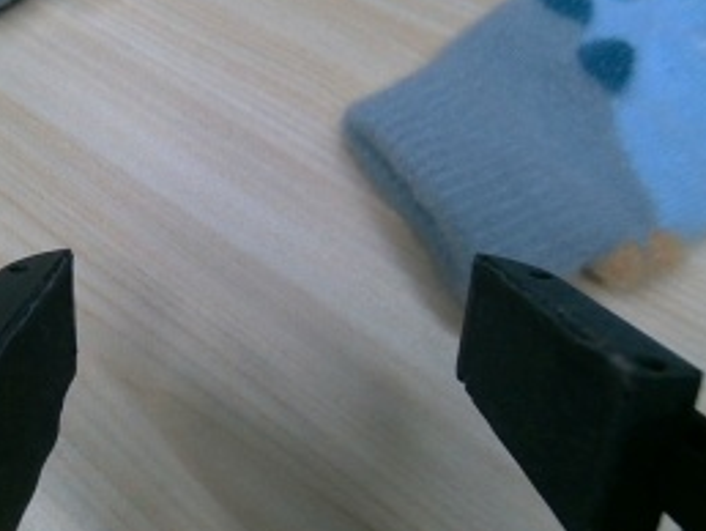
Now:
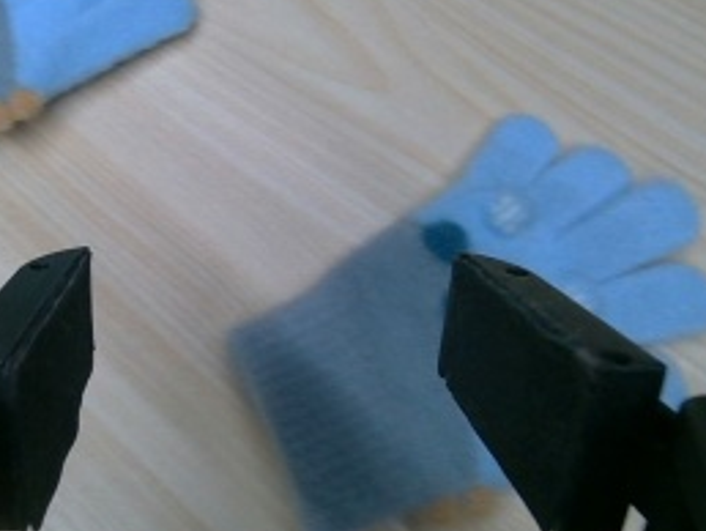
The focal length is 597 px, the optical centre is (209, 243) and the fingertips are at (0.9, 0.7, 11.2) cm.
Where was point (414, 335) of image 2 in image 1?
[546, 94]
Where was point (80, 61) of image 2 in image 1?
out of view
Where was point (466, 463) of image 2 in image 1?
[642, 208]
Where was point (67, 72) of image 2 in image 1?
out of view
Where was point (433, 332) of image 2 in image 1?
[570, 89]
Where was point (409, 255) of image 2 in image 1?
[532, 19]
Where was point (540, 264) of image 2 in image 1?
[669, 24]
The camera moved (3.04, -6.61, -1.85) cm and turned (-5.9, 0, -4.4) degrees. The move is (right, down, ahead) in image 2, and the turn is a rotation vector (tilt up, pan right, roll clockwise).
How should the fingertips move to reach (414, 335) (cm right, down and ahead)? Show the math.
In image 1: (546, 94)
Lens distortion: small
With the camera's turn undone = (546, 94) rotated by (5.9, 0, 4.4) degrees = (569, 54)
Shift in y = 54 − 335 = -281 px
Pixels from centre = 54 − 243 = -189 px
Depth = (focal length × move down − pixels from centre × move ahead) ÷ shift = (597 × (-6.61) − (-189) × (-1.85)) ÷ (-281) = (-3946.17 − 349.65) ÷ (-281) = -4295.82 ÷ (-281) = 15.3 cm
Right of the camera = (x − centre x) × depth ÷ focal length = (414 − 209) × 15.3 ÷ 597 = 5.3 cm
Down from the camera = (y − centre y) × depth ÷ focal length = (335 − 243) × 15.3 ÷ 597 = 2.4 cm
From the fingertips = (right, down, depth) − fingertips = (5.3, 2.4, 15.3) − (0.9, 0.7, 11.2) = (4.4, 1.7, 4.1) cm
Would the fingertips close on that exact spot? no
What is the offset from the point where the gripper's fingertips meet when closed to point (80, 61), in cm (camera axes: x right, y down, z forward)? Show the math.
In image 1: out of view, so can't triangulate
Estimated depth ≈ 18.4 cm
Right of the camera = (x − centre x) × depth ÷ focal length = (80 − 209) × 18.4 ÷ 597 = -4.0 cm
Down from the camera = (y − centre y) × depth ÷ focal length = (61 − 243) × 18.4 ÷ 597 = -5.6 cm
From the fingertips = (right, down, depth) − fingertips = (-4.0, -5.6, 18.4) − (0.9, 0.7, 11.2) = (-4.9, -6.3, 7.2) cm
Would the fingertips close on that exact spot? no
